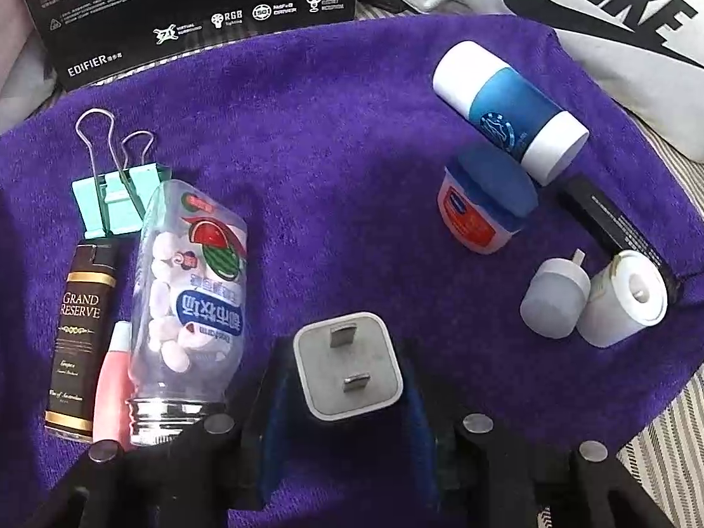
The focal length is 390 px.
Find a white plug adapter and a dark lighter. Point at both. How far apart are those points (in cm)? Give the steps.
White plug adapter: pixel (349, 366), depth ~ 10.1 cm
Dark lighter: pixel (78, 344), depth ~ 11.3 cm
Difference across the image ~ 9.7 cm
Depth difference = 11.3 - 10.1 = 1.2 cm
Distance = sqrt(difference across the image**2 + depth difference**2) = sqrt(9.7**2 + 1.2**2) = 9.8 cm
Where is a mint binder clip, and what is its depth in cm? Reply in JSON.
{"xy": [116, 198], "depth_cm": 13.7}
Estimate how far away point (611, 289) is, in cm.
11.3
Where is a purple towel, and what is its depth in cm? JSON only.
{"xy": [328, 141], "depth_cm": 17.4}
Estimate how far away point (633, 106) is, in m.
0.202
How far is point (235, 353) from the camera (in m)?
0.112
